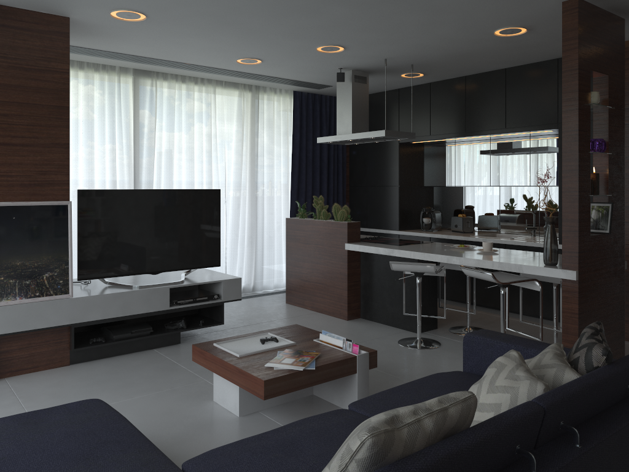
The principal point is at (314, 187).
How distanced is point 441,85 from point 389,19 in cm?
246

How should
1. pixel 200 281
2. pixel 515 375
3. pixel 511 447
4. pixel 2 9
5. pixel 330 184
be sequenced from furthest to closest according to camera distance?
pixel 330 184 → pixel 200 281 → pixel 2 9 → pixel 515 375 → pixel 511 447

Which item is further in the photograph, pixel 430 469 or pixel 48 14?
pixel 48 14

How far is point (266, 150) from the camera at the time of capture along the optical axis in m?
6.87

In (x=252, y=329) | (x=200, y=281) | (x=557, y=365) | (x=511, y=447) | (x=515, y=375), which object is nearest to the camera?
(x=511, y=447)

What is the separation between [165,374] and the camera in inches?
149

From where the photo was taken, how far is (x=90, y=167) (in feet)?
18.0

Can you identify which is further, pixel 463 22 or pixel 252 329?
pixel 252 329

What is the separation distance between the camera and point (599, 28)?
12.3ft

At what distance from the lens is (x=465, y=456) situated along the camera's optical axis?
58.5 inches

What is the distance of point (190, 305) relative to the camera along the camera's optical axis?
14.8ft

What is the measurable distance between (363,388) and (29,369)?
7.84 feet

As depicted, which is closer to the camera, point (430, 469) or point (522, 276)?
point (430, 469)

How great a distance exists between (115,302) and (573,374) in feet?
10.6

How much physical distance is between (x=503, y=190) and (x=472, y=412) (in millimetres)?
5196

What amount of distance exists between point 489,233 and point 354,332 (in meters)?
2.46

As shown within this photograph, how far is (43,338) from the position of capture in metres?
3.87

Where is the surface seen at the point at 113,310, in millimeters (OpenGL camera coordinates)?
(-1528, -930, -4121)

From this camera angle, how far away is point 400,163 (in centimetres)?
684

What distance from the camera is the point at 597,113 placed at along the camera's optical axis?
3.89 m

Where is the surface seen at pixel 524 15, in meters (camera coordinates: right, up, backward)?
(1.52, 1.25, -3.94)

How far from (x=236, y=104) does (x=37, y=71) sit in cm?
293

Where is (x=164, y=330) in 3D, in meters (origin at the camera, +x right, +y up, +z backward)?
(-1.23, -1.18, -4.45)
